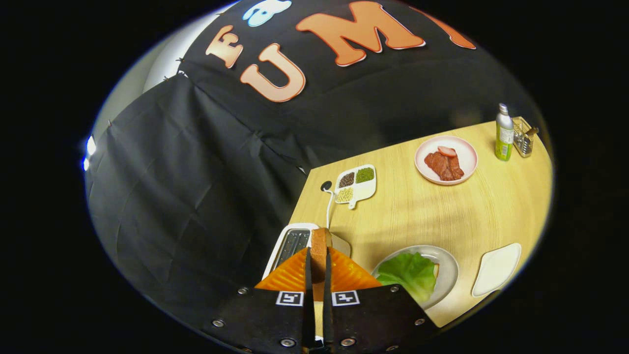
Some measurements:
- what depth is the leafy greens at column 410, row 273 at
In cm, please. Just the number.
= 23.4
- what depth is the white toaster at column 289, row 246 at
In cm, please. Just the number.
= 31.3
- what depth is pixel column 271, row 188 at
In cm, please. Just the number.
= 98.9
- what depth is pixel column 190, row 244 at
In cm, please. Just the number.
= 55.1
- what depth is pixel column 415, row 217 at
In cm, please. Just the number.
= 34.7
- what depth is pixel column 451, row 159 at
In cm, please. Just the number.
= 34.1
